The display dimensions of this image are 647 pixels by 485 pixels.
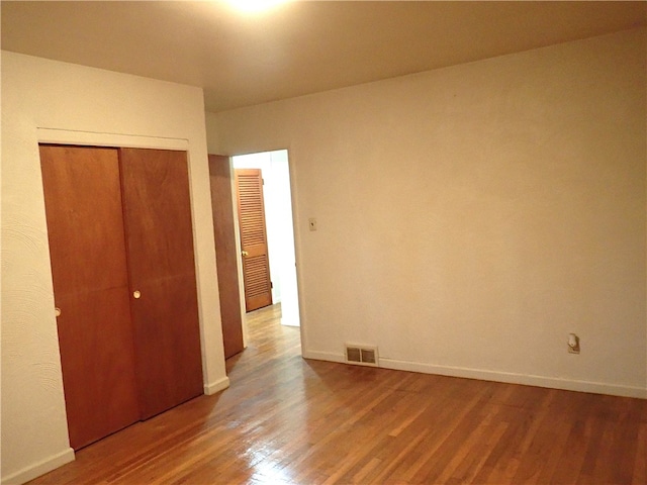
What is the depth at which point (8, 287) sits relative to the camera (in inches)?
110

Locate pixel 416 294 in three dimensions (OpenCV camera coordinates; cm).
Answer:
(76, 43, 417)

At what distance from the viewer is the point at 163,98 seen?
371cm

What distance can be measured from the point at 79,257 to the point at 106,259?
19cm

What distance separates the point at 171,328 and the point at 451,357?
2.20 metres

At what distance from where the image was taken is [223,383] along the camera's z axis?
163 inches

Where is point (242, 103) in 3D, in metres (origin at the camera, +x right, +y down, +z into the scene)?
(-0.75, -1.28, 4.67)

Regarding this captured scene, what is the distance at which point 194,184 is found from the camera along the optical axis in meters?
3.93

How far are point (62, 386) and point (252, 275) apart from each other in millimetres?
3899

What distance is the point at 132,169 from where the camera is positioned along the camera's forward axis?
350 centimetres

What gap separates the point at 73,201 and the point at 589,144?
3.38 metres

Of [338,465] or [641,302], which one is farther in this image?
[641,302]

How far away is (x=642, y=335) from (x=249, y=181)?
4928 mm

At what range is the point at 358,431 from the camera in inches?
127

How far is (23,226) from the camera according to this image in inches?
113

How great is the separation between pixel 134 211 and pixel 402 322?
2299 millimetres

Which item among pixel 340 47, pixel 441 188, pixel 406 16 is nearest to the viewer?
pixel 406 16

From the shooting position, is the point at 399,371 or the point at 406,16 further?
the point at 399,371

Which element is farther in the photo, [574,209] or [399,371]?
[399,371]

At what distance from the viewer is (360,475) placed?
271 centimetres

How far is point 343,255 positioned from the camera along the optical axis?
4523 millimetres

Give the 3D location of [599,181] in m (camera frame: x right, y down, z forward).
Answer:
(1.85, -0.41, 3.39)

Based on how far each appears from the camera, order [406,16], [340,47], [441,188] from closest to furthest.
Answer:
[406,16], [340,47], [441,188]
